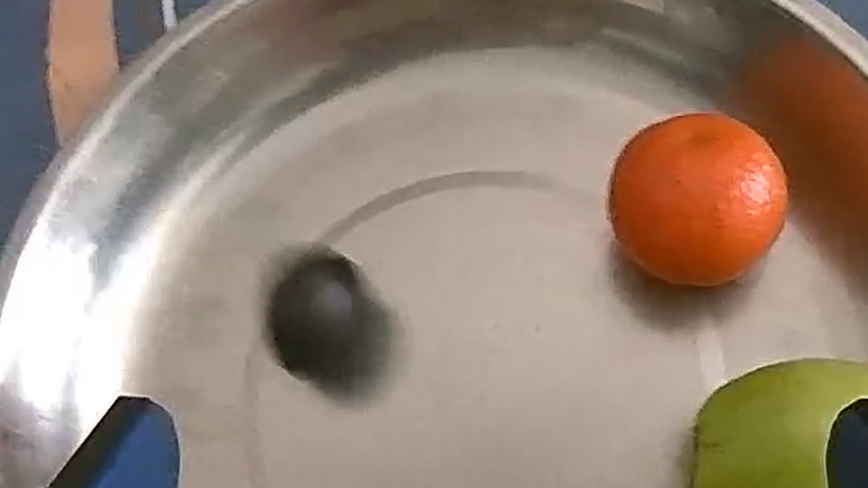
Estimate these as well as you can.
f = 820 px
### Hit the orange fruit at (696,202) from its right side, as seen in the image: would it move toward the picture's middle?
yes

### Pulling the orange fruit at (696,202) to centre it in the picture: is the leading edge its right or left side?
left

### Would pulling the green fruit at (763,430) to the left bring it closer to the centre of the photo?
yes

